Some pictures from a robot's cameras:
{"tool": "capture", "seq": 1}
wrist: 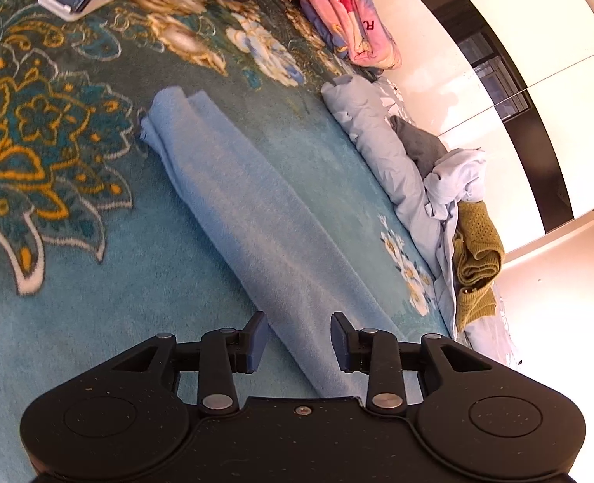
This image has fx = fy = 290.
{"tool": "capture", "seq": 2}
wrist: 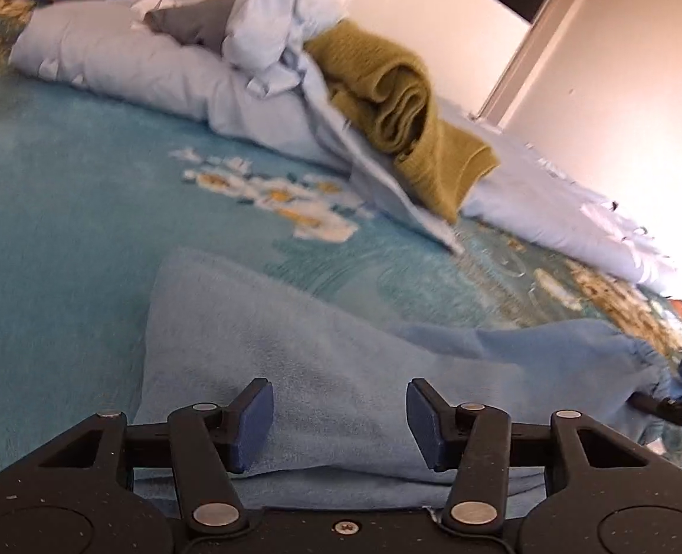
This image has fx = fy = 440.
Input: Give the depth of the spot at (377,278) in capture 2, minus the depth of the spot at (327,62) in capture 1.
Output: -345 millimetres
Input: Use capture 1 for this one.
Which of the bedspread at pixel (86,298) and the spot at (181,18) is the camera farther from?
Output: The spot at (181,18)
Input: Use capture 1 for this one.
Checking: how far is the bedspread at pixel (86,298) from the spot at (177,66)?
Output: 248 millimetres
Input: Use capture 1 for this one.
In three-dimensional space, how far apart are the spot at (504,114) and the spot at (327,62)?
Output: 1405 millimetres
